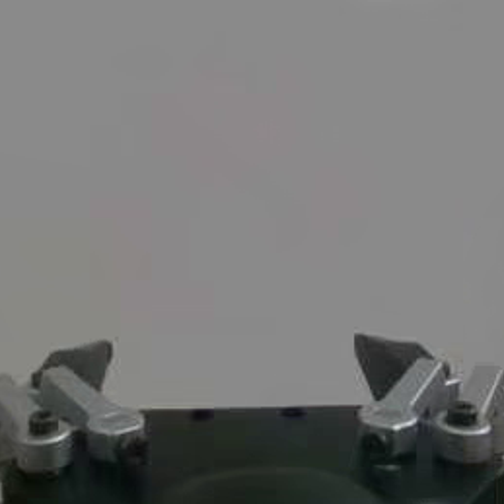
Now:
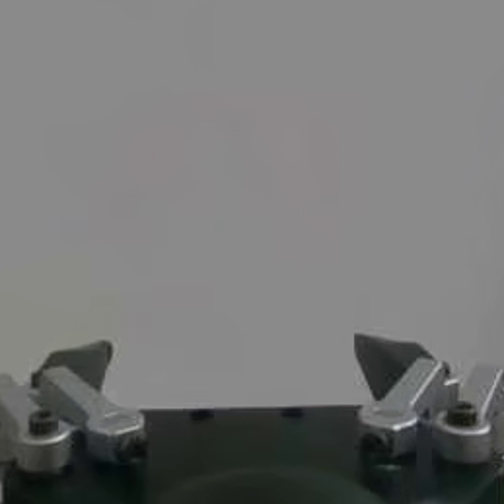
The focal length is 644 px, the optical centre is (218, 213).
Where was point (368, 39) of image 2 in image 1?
[396, 84]
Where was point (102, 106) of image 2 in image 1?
[133, 154]
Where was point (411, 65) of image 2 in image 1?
[439, 108]
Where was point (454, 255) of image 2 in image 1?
[485, 299]
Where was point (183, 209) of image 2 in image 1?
[214, 255]
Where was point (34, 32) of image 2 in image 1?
[66, 83]
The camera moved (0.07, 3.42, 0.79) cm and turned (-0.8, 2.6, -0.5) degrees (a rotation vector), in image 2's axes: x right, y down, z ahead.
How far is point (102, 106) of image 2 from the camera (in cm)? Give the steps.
Match in image 1: (133, 154)
Lens distortion: small
Corrected for the turn = (133, 154) rotated by (0.8, -2.6, 0.5) degrees = (103, 144)
Parallax in y = 144 − 106 = 38 px
Pixels from centre = 144 − 213 = -69 px
Depth = (focal length × move down − pixels from centre × move ahead) / parallax = (644 × 3.42 − (-69) × 0.79) / 38 = (2202.48 − (-54.51)) / 38 = 2256.99 / 38 = 59.4 cm
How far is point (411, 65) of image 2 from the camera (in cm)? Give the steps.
Match in image 1: (439, 108)
Lens distortion: small
Corrected for the turn = (439, 108) rotated by (0.8, -2.6, 0.5) degrees = (408, 102)
Parallax in y = 102 − 65 = 37 px
Pixels from centre = 102 − 213 = -111 px
Depth = (focal length × move down − pixels from centre × move ahead) / parallax = (644 × 3.42 − (-111) × 0.79) / 37 = (2202.48 − (-87.69)) / 37 = 2290.17 / 37 = 61.9 cm
